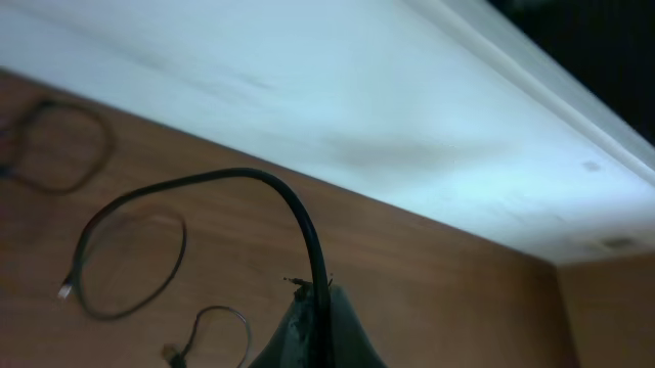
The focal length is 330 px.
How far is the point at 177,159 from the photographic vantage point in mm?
513

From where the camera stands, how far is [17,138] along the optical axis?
1.352 ft

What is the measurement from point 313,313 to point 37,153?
1.662ft

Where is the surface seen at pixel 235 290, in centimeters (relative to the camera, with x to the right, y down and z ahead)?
(-13.6, 15.7, 49.0)

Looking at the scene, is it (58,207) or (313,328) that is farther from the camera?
(58,207)

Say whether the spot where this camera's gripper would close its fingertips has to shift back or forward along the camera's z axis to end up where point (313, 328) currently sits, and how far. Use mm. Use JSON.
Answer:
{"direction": "back", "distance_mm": 27}

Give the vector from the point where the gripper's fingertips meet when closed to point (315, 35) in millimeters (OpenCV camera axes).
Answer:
(-12, -194, 261)

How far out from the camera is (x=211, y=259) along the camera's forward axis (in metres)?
0.487

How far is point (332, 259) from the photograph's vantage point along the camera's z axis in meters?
0.603

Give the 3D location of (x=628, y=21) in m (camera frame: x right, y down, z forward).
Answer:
(0.425, -0.230, 0.466)

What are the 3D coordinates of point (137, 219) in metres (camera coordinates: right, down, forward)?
(-0.261, 0.048, 0.453)

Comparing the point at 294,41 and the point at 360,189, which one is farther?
the point at 360,189

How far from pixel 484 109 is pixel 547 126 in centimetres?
10.6

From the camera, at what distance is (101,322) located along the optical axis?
1.286ft

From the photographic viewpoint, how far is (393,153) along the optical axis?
0.556 metres

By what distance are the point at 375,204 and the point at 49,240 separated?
1.765ft

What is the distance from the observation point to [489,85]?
407 millimetres

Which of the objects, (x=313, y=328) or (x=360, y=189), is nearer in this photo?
(x=313, y=328)

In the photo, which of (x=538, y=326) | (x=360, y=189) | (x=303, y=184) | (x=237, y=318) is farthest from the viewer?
(x=538, y=326)

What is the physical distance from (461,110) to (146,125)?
46.2 centimetres

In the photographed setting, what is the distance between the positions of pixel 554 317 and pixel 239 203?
949 millimetres

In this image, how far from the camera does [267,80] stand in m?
0.419

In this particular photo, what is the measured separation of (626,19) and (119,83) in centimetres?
70.5

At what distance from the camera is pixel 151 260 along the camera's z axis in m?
0.444

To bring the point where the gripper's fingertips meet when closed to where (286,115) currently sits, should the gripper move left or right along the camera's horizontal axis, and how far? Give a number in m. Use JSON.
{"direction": "left", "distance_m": 0.060}

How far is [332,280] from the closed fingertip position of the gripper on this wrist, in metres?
0.510

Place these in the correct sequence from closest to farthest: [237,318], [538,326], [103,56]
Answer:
[103,56]
[237,318]
[538,326]
